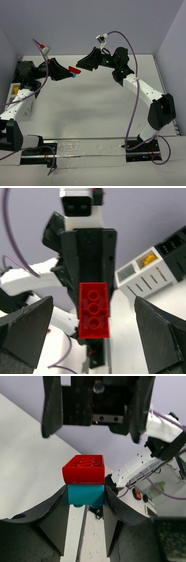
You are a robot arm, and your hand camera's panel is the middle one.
Estimate the distance that separates the white slatted container at (146, 279) and the red brick at (94, 310). Tell me briefly. -> Around 42.4 cm.
What distance separates the red brick at (94, 310) from the camera? Answer in a sentence. -> Its depth is about 17.5 cm.
How far away from the viewer does the white slatted container at (146, 279) sit? Tell me briefly. -> Somewhere near 55.0 cm.
depth from camera for the spot at pixel (175, 216)
Tell me briefly. -> Somewhere near 60.4 cm.
How far off is the spot at pixel (176, 335) from whoever took this picture? Tell me briefly. -> 6.8 cm.
Which is closer: the spot at pixel (146, 201), the spot at pixel (30, 313)? Tell me briefly. -> The spot at pixel (30, 313), it seems.
Which is closer to where the photo was taken from, the spot at pixel (142, 300) or the spot at pixel (169, 354)? Answer in a sentence. -> Pretty sure it's the spot at pixel (169, 354).
What's the camera's distance to the spot at pixel (183, 232)? Tell me briefly. -> 51.3 cm, roughly.
